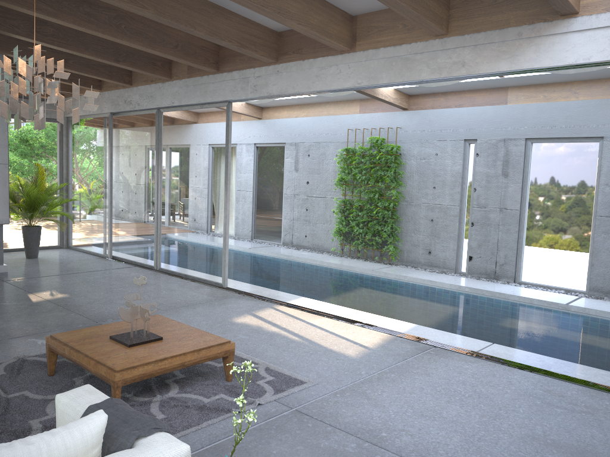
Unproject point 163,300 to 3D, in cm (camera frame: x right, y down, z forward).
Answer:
(-187, 95, 699)

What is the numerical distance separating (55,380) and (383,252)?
7429 millimetres

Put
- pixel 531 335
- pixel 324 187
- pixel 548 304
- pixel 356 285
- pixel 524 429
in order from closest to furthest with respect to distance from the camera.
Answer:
pixel 524 429, pixel 531 335, pixel 548 304, pixel 356 285, pixel 324 187

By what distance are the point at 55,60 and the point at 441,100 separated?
21.9 ft

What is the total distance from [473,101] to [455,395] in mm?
6709

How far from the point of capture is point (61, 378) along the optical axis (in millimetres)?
4245

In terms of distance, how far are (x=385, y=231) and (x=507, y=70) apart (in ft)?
19.8

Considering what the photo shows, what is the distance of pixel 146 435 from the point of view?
2.34m

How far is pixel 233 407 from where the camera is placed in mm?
3838

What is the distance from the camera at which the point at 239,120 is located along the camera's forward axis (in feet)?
45.4

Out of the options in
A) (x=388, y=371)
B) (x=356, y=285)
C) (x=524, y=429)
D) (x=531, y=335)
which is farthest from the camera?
(x=356, y=285)

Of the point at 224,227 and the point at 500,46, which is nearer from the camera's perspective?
the point at 500,46

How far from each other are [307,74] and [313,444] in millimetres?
4464

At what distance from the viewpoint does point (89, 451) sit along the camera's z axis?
84.2 inches

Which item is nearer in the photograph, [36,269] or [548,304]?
[548,304]

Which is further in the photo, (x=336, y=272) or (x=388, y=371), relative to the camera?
(x=336, y=272)

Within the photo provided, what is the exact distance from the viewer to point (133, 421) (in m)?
2.45

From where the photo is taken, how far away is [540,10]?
458 cm

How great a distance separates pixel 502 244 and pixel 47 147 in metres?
9.04

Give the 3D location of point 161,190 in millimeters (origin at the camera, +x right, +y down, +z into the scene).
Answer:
(-2411, -647, 8890)

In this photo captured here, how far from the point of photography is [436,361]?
5.02 metres

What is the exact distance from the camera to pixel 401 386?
14.4 feet

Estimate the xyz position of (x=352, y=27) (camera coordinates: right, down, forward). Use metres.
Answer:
(0.53, -2.26, 5.91)
